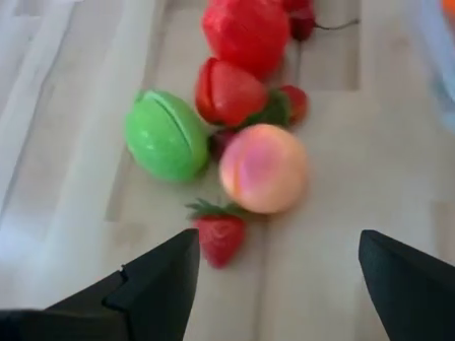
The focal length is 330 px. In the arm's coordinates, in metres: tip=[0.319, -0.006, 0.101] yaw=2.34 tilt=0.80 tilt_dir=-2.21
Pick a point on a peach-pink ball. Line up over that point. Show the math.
Peach-pink ball: at (265, 168)
Where the gripper would land: (295, 286)
Gap right in the image ≈ -0.012 m
Gap up in the image ≈ 0.059 m
Image right, in the arm's axes = (cos(yaw), sin(yaw)) = (cos(2.34), sin(2.34)) = (-0.696, 0.718)
Image up, in the arm's axes = (-sin(yaw), cos(yaw)) = (-0.718, -0.696)
Move = gap right × image right + gap up × image up = -0.012 × (-0.696, 0.718) + 0.059 × (-0.718, -0.696) = (-0.034, -0.050) m
Goal = tip + move = (0.319, -0.006) + (-0.034, -0.050) = (0.285, -0.056) m
Length of the move = √((-0.034)² + (-0.050)²) = 0.060 m
Lined up already (within 0.02 m)? 0.060 ≥ 0.02, so no
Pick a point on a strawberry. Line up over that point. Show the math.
Strawberry: at (219, 235)
Where the gripper would land: (295, 286)
Gap right in the image ≈ -0.044 m
Gap up in the image ≈ 0.028 m
Image right, in the arm's axes = (cos(yaw), sin(yaw)) = (cos(2.34), sin(2.34)) = (-0.696, 0.718)
Image up, in the arm's axes = (-sin(yaw), cos(yaw)) = (-0.718, -0.696)
Move = gap right × image right + gap up × image up = -0.044 × (-0.696, 0.718) + 0.028 × (-0.718, -0.696) = (0.011, -0.051) m
Goal = tip + move = (0.319, -0.006) + (0.011, -0.051) = (0.330, -0.057) m
Length of the move = √(0.011² + (-0.051)²) = 0.052 m
Lined up already (within 0.02 m)? 0.052 ≥ 0.02, so no
